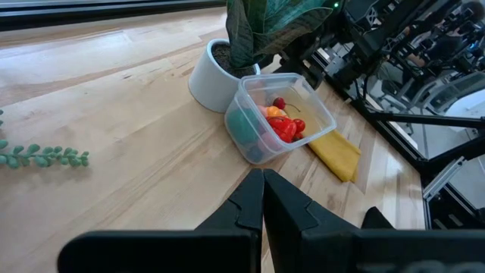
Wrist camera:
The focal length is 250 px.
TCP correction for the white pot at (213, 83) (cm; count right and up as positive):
[-5.6, +0.8]
